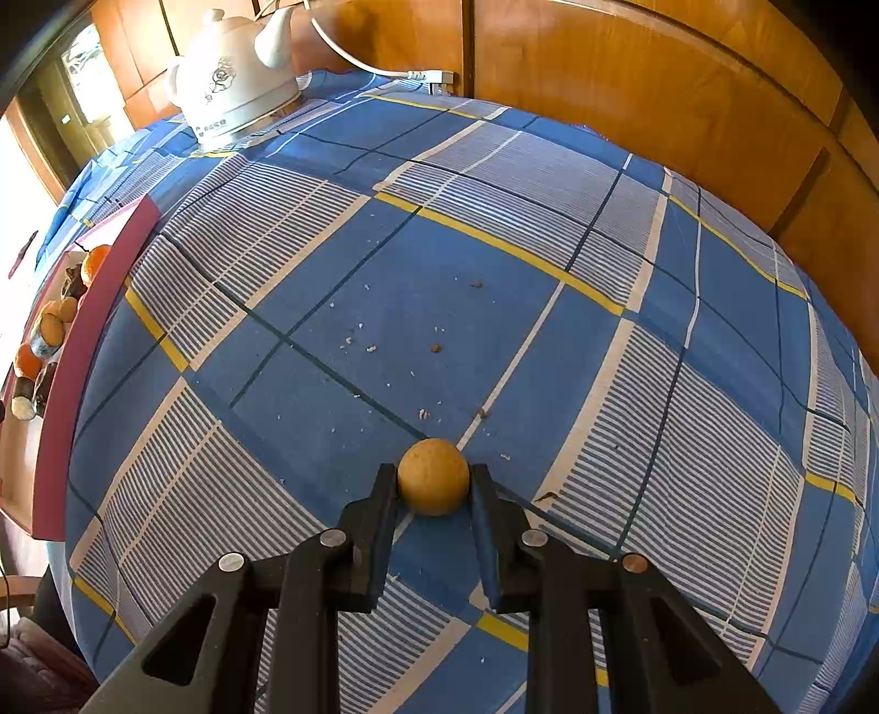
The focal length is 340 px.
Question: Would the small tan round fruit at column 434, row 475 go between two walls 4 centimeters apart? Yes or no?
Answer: Yes.

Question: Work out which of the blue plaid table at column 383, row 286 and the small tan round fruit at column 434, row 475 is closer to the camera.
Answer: The small tan round fruit.

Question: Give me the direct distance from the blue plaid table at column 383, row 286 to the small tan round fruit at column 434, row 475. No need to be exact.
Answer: 10 centimeters.

